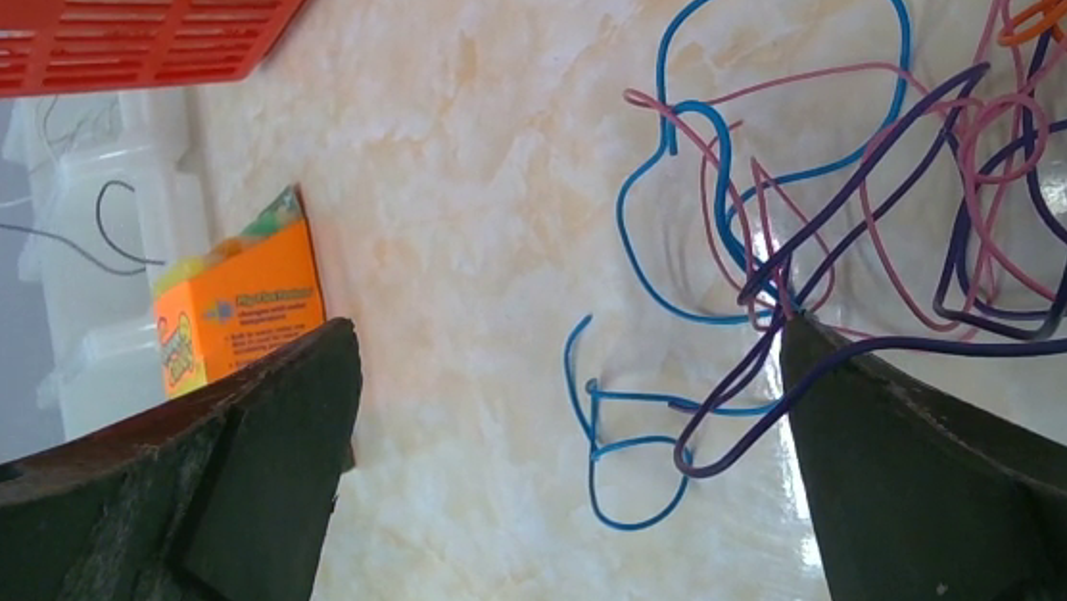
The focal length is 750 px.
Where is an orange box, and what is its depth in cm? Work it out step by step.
Location: (238, 310)
Edge pixels: (161, 351), (315, 269)
Size in pixels = √((315 - 161)² + (351 - 269)²) = 174 px
Real size ≈ 9.2 cm
Distance = focal length × real size / size in pixels = 750 × 9.2 / 174 = 39.7 cm
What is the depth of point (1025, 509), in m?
0.068
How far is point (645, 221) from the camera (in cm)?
24.0
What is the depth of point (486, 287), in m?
0.303
